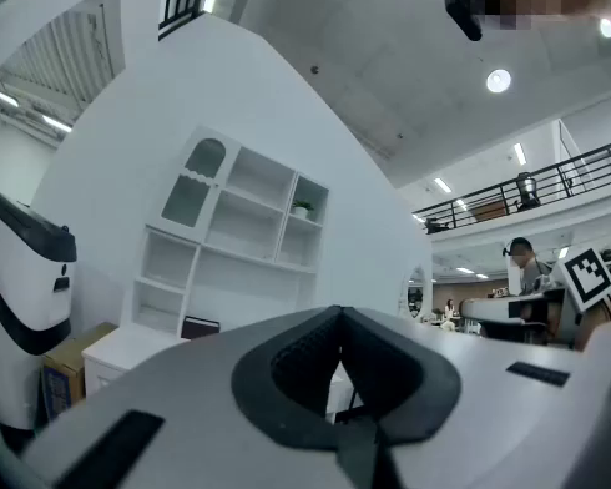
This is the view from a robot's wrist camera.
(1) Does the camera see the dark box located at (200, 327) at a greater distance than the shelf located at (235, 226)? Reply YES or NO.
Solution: NO
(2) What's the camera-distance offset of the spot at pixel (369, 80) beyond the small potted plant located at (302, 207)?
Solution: 1.45 m
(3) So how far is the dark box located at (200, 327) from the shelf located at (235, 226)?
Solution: 0.63 m
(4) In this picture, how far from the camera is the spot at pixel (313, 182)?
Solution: 1.27 m
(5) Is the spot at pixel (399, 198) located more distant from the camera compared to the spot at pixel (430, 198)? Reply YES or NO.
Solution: NO
